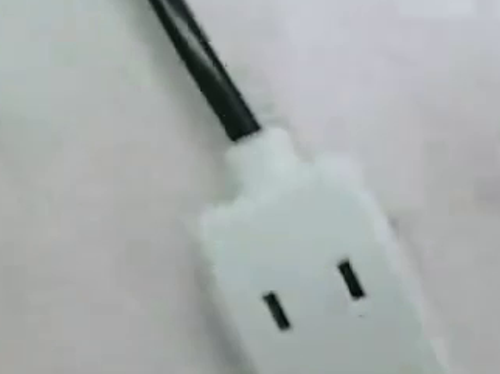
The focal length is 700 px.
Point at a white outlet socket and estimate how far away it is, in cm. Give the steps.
Location: (322, 312)
Opposite edges: (233, 341), (407, 260)
Apparent size = sqrt((407 - 233)^2 + (341 - 260)^2) = 192 px
Physical size ≈ 3.1 cm
Distance = focal length * physical size / apparent size = 700 * 3.1 / 192 = 11.3 cm
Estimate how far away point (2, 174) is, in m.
0.116
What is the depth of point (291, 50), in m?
0.108
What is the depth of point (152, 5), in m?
0.108
